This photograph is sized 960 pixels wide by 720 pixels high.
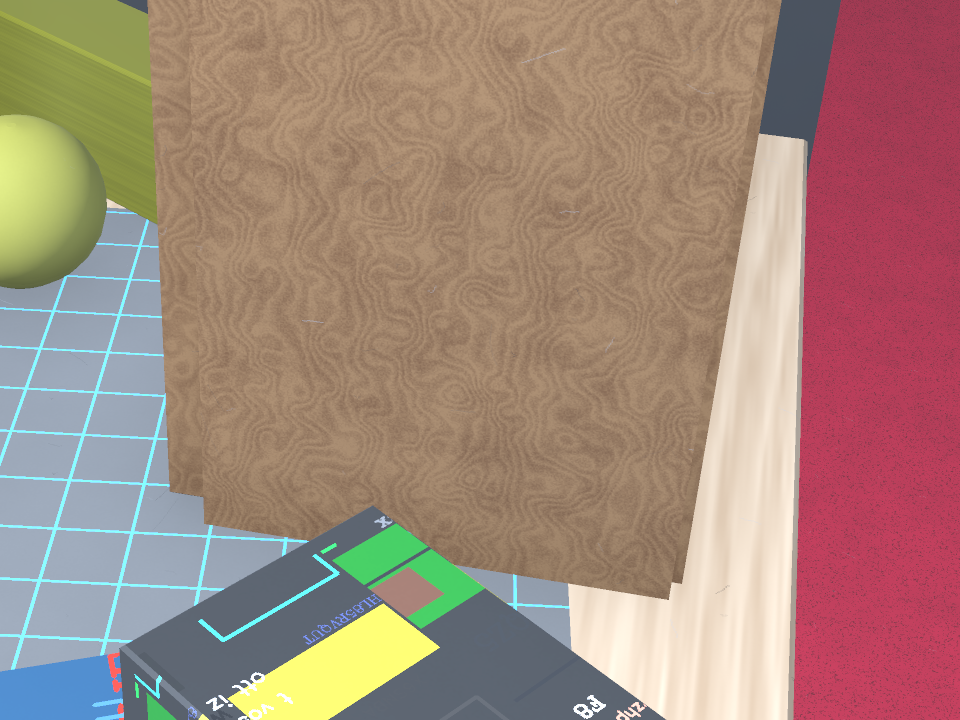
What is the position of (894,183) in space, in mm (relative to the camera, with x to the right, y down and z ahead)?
(629, -268, 2762)

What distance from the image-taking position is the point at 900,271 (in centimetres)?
255.5

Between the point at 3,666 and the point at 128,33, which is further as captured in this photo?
the point at 128,33

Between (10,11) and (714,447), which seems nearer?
(714,447)

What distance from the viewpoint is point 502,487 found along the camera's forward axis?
1.836 ft

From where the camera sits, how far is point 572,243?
50.6 centimetres

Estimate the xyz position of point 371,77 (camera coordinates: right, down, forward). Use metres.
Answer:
(-0.029, -0.076, 0.488)

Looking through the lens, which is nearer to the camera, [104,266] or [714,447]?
[714,447]

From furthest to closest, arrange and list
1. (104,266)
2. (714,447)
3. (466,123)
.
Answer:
(104,266)
(714,447)
(466,123)

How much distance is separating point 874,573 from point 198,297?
1597 millimetres

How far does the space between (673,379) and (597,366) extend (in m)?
0.022

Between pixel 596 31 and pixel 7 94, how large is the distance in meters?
0.372

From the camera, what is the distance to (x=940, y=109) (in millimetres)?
2976

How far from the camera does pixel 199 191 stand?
0.518 meters

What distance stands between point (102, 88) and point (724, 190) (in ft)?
1.053

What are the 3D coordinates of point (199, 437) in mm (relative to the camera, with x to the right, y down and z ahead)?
(-90, 25, 582)

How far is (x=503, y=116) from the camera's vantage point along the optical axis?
1.599 feet

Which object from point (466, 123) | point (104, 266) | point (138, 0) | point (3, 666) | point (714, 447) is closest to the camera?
point (466, 123)

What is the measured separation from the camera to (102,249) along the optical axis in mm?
720

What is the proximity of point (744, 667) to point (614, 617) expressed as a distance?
0.043 m

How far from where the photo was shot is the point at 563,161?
1.614 feet

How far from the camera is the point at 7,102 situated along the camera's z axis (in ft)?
2.509
